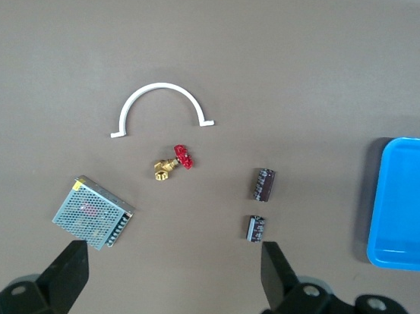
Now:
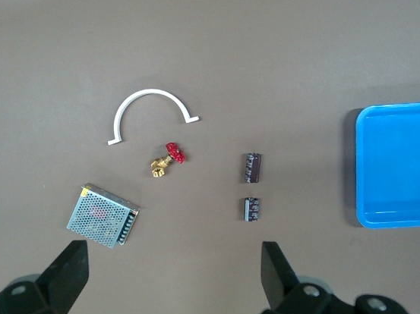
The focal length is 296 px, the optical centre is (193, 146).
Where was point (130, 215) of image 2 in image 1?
[124, 216]
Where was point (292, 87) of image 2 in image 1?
[319, 104]
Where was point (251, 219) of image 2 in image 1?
[253, 239]
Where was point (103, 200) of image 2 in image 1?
[97, 197]
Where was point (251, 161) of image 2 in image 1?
[263, 177]
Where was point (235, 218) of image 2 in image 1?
[236, 235]
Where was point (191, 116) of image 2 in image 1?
[205, 119]
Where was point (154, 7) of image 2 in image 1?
out of view
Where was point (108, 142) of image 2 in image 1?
[111, 135]
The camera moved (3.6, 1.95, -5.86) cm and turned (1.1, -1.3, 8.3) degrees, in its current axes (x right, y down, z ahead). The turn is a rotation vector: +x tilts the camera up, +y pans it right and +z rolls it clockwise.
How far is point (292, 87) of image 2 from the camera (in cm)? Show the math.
In image 1: (319, 104)
Lens distortion: small
Without the rotation = (319, 104) rotated by (-1.1, 1.3, -8.3) degrees = (320, 91)
Disparity in x = 320 - 292 = 28 px
Pixels from centre = 320 - 193 = 127 px
Depth = (focal length · move right - pixels from centre · move ahead) / disparity = (296 · 3.6 - 127 · (-5.86)) / 28 = (1065.6 - (-744.22)) / 28 = 1809.82 / 28 = 64.6 cm
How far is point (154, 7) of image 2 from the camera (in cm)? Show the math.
In image 1: out of view, so can't triangulate
Depth ≈ 62.3 cm
